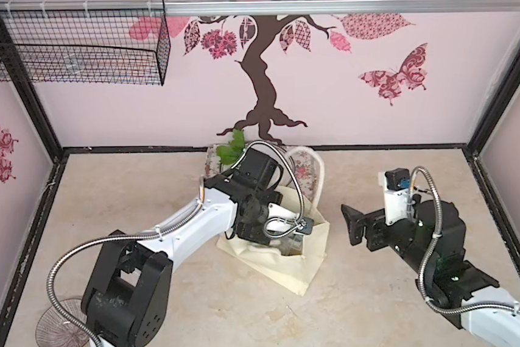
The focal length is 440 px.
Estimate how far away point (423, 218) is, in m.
0.635
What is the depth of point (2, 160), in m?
1.013
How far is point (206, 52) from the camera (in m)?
1.058
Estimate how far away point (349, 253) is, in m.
1.017
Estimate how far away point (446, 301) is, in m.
0.619
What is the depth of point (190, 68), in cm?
110.5
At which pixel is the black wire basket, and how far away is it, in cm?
(93, 35), 108.4 cm
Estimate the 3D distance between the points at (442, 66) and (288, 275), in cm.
65.8
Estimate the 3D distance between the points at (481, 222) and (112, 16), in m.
0.979
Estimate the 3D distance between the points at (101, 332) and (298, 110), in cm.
80.6
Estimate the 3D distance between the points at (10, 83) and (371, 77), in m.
0.877
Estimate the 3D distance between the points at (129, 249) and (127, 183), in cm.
64.2
